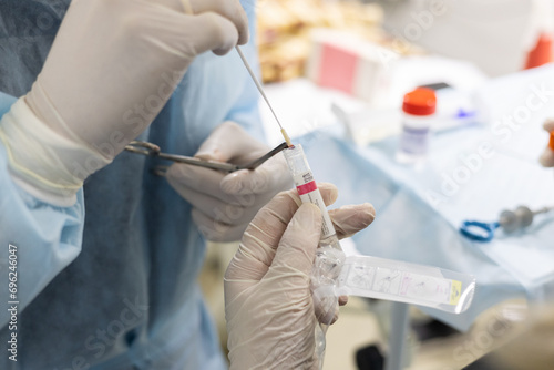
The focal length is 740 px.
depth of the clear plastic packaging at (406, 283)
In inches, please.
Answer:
Looks like 21.9 inches.
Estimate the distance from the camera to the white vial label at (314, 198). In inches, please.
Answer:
Around 21.9 inches.
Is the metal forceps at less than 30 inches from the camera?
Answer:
Yes
